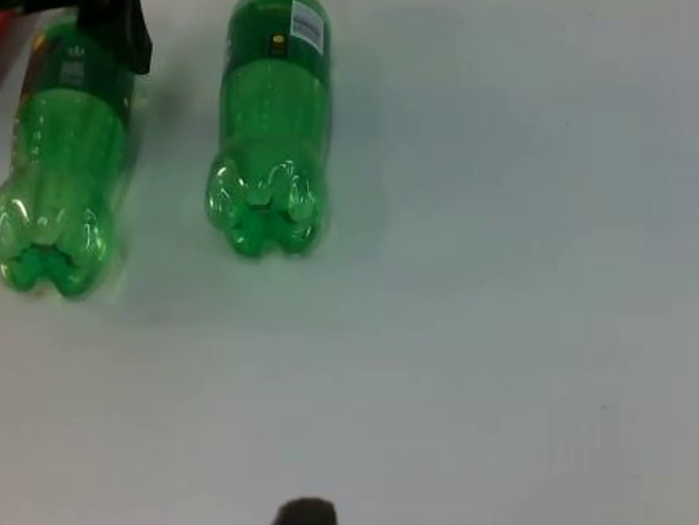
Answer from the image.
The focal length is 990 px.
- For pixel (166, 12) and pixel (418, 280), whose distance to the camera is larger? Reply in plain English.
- It's pixel (166, 12).
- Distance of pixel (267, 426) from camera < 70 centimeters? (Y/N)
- Y
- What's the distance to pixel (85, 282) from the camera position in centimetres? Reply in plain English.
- I'd estimate 50.4 centimeters.
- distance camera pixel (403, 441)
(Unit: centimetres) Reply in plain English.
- Roughly 44.3 centimeters.
